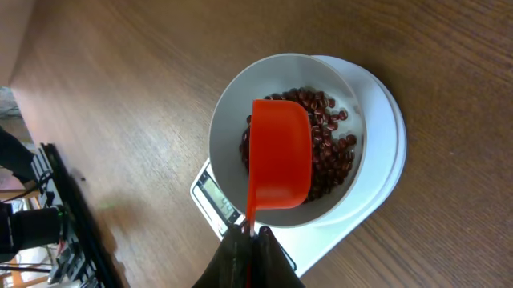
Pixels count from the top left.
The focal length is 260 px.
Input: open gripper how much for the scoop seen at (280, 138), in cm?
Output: Roughly 2.6 cm
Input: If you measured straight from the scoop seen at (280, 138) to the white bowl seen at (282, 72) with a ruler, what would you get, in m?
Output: Roughly 0.109 m
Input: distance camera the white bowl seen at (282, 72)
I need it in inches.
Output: Roughly 7.8 in
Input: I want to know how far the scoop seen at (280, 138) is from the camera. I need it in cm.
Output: Roughly 10.5 cm
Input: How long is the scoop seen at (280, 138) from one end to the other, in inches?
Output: Roughly 1.9 in
